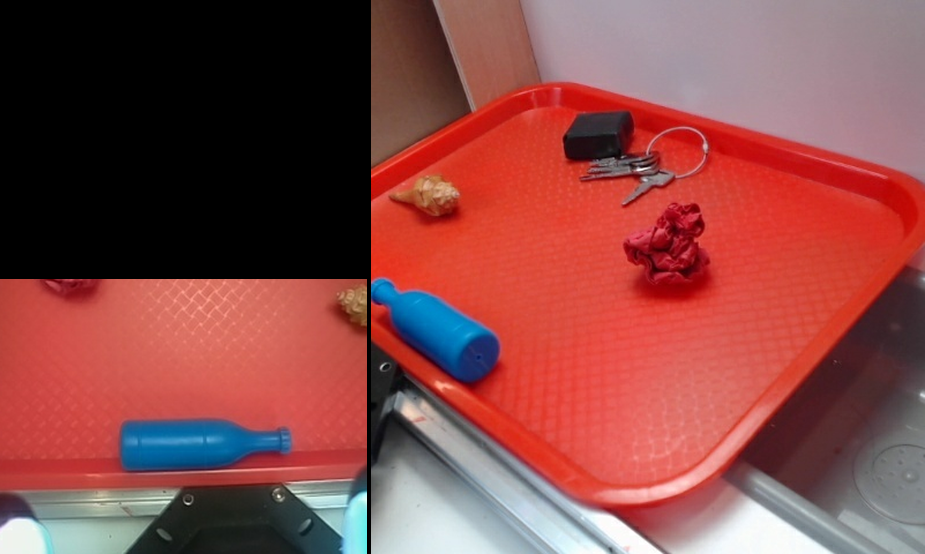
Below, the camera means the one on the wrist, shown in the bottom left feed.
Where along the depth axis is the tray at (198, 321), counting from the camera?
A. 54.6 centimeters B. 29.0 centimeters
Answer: B
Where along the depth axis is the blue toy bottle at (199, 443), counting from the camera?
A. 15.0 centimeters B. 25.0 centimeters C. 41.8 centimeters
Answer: B
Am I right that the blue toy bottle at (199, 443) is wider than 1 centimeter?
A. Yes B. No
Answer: A
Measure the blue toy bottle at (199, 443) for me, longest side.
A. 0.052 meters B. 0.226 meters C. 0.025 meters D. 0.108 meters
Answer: D
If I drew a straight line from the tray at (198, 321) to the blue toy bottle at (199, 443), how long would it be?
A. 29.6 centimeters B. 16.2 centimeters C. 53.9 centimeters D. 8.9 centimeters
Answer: D
